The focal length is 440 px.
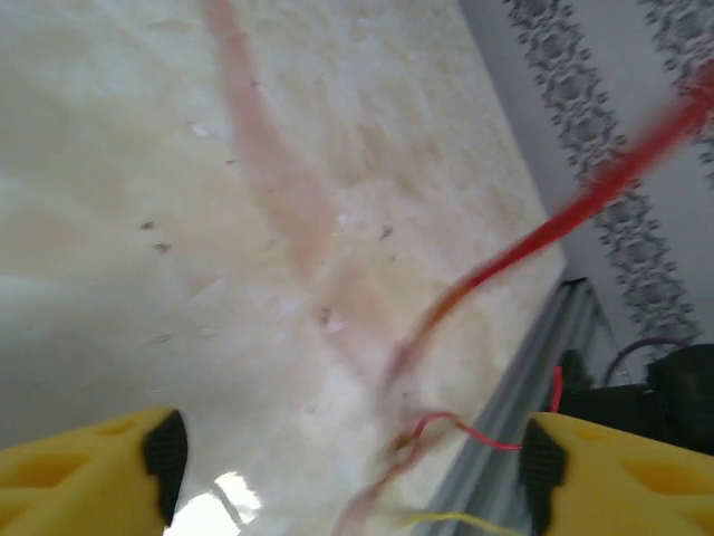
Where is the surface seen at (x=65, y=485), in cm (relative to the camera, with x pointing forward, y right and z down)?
(6.1, -4.0, 3.0)

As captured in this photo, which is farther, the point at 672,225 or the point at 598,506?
the point at 672,225

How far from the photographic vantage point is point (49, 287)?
4.62 inches

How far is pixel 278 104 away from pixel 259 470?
164mm

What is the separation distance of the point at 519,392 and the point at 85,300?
302 millimetres

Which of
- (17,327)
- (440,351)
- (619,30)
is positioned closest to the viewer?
(17,327)

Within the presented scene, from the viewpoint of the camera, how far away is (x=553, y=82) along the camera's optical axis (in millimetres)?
584

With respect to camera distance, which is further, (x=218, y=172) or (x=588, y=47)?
(x=588, y=47)

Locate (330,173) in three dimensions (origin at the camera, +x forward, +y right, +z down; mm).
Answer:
(231, -10, -51)

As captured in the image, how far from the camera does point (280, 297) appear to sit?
17.9 cm

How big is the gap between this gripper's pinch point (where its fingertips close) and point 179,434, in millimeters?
38

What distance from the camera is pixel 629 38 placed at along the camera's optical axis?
529 mm

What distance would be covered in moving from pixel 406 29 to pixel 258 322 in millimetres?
326

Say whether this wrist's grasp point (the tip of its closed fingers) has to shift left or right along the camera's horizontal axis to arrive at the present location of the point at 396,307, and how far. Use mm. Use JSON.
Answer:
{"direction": "right", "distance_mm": 25}

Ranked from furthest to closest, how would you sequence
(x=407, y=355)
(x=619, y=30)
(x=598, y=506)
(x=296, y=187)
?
(x=619, y=30) > (x=407, y=355) > (x=296, y=187) > (x=598, y=506)

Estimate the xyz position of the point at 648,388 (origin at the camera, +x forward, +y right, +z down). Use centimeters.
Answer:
(33.1, 22.8, 8.9)

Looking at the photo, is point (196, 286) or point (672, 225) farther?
point (672, 225)

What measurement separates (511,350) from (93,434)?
320 millimetres

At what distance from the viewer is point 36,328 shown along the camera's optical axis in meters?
0.112

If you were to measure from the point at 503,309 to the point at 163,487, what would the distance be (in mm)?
314

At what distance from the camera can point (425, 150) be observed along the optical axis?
333 millimetres

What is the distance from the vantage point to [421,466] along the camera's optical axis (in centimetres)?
21.5

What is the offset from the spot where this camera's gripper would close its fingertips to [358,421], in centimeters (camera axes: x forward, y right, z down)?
(9.8, 0.3, 3.1)

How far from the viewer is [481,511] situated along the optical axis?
0.244 m

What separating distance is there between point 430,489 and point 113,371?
16.1 cm

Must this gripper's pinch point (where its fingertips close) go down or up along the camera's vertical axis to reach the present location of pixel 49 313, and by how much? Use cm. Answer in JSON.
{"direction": "up", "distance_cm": 2.3}

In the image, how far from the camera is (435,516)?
0.212 metres
